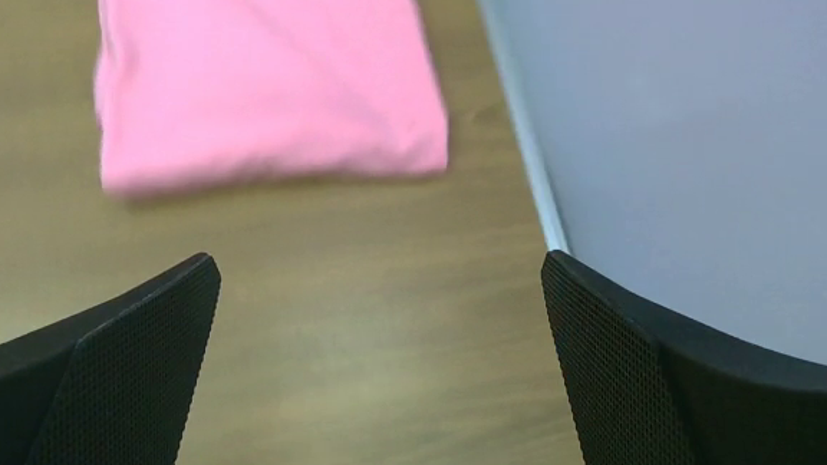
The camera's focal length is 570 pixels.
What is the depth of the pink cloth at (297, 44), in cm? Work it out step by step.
Actual size ≈ 23.1 cm
Endpoints: (99, 59), (423, 35)
Size in pixels = √((423 − 99)² + (59 − 35)²) = 325 px
Distance = focal length × actual size ÷ size in pixels = 570 × 23.1 ÷ 325 = 40.5 cm
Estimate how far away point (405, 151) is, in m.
0.392
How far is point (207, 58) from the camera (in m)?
0.395
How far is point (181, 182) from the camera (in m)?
0.366
